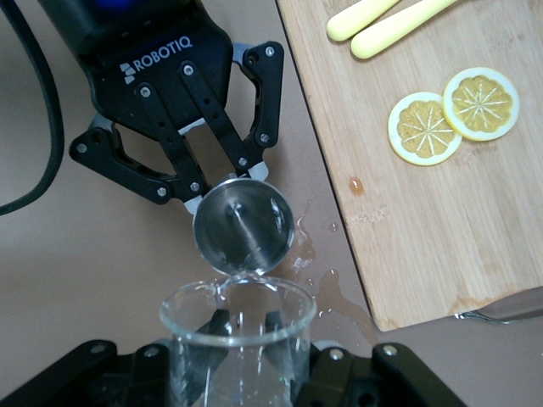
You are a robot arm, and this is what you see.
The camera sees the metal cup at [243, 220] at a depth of 6 inches.
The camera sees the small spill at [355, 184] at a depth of 11 inches.
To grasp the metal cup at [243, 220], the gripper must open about 2 inches.
